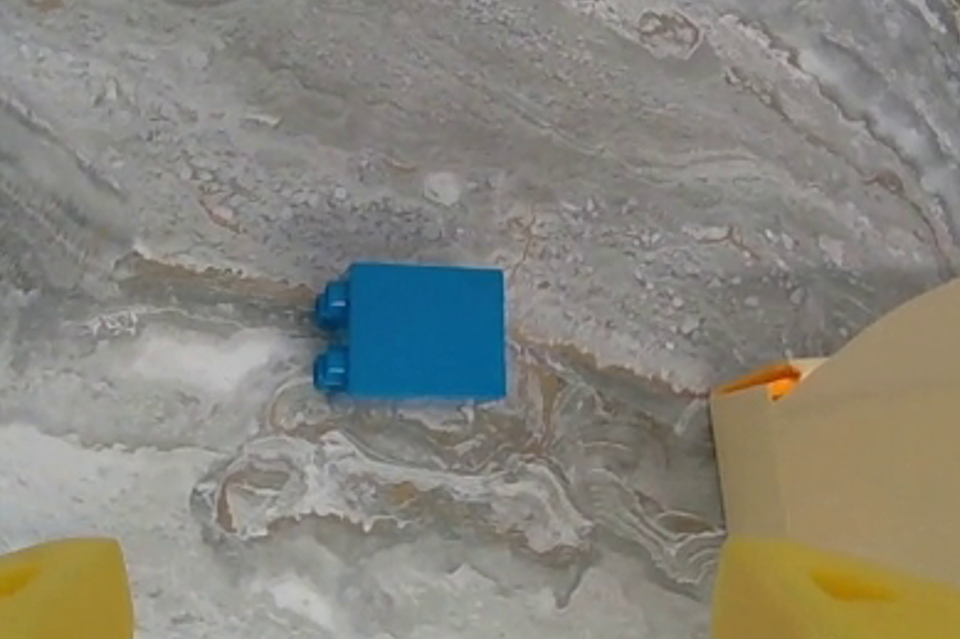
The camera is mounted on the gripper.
<question>Grasp planning: width of the blue block at (413, 326)?
Options: 4.8 centimeters | 1.4 centimeters | 3.2 centimeters | 2.1 centimeters</question>
<answer>3.2 centimeters</answer>
<question>depth of the blue block at (413, 326)
Options: 12.3 centimeters | 23.1 centimeters | 43.5 centimeters | 6.5 centimeters</question>
<answer>23.1 centimeters</answer>
